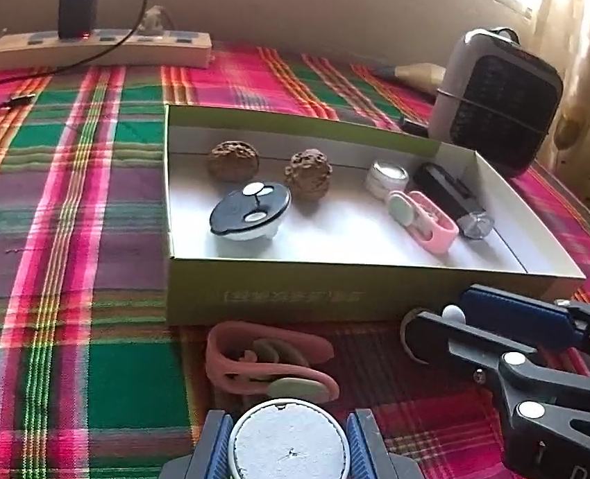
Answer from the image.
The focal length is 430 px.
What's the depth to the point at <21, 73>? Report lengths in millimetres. roughly 353 millimetres
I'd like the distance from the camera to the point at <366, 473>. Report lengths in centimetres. roughly 8.2 centimetres
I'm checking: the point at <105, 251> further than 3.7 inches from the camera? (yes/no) yes
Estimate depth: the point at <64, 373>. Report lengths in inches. roughly 5.3 inches
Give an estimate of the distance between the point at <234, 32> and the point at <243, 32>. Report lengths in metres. roughly 0.014 metres
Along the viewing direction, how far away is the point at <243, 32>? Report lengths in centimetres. roughly 56.4 centimetres
